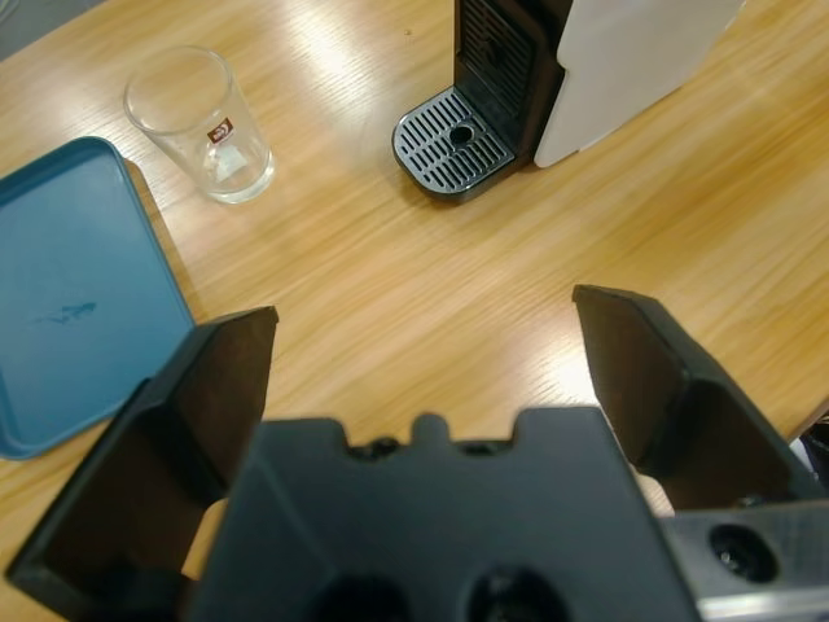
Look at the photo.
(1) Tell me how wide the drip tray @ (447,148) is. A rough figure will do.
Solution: 85 mm
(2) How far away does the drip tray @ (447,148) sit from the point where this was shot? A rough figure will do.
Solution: 304 mm
